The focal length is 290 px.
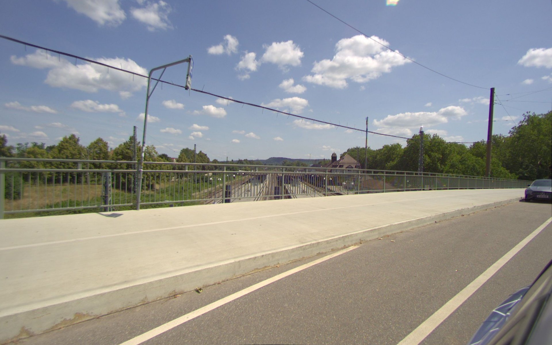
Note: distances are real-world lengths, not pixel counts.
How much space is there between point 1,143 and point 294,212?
215ft

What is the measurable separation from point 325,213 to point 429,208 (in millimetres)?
4524

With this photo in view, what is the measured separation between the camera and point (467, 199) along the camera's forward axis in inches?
542

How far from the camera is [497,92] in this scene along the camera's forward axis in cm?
3286

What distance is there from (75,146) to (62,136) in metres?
3.37

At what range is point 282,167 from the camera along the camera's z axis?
1075 cm

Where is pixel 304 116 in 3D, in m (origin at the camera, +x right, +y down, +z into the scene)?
(1.39, -2.19, 12.30)

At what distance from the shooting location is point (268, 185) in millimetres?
10309

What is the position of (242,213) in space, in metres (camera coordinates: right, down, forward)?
(-0.78, 1.11, 7.41)

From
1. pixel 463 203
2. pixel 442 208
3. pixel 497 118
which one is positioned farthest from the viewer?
pixel 497 118

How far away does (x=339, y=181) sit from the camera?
43.0 feet

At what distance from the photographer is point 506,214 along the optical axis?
35.8ft

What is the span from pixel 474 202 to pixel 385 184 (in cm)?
432

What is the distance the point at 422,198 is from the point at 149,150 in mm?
74889

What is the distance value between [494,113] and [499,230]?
32829 millimetres

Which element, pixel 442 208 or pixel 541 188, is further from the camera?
pixel 541 188

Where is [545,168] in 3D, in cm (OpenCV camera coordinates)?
(5866, -16, 6119)

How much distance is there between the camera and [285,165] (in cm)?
1077

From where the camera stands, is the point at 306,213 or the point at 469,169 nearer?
the point at 306,213

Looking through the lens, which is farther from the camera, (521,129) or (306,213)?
(521,129)

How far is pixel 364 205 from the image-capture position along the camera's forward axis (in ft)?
32.4

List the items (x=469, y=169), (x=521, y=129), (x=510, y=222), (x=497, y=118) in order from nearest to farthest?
(x=510, y=222) < (x=497, y=118) < (x=469, y=169) < (x=521, y=129)

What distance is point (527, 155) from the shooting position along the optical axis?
61614 millimetres
